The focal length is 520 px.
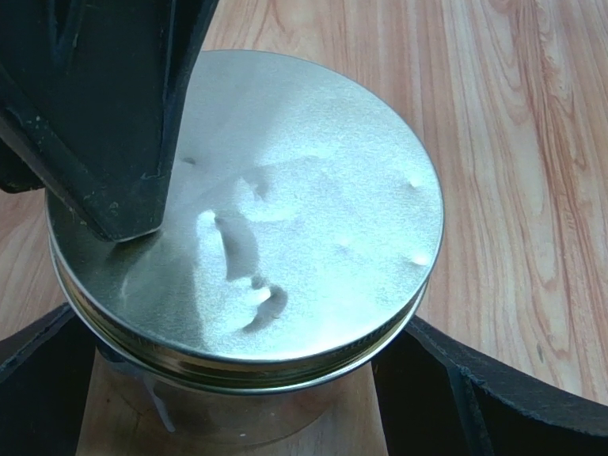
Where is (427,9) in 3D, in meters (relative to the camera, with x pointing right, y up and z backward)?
(0.058, 0.106, -0.262)

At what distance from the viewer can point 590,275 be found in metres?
0.19

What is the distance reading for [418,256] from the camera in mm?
100

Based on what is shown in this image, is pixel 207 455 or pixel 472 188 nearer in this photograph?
pixel 207 455

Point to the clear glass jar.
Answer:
(222, 404)

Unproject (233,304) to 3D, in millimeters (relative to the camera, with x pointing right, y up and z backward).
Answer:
(-12, -13, -88)

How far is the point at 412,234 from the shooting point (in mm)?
103

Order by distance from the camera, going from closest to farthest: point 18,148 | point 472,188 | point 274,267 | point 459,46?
point 18,148 < point 274,267 < point 472,188 < point 459,46

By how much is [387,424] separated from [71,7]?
0.384 feet

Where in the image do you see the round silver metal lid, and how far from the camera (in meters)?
(258, 221), 0.098 meters

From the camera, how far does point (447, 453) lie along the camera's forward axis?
3.82 inches

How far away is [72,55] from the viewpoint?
2.43 inches

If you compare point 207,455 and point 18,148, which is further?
point 207,455

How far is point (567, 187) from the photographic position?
0.693ft

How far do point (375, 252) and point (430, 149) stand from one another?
0.12 meters

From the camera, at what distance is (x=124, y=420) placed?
13.7 cm

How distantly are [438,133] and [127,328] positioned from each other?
0.17 meters

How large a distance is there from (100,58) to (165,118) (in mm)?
17

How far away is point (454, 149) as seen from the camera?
21.4 cm
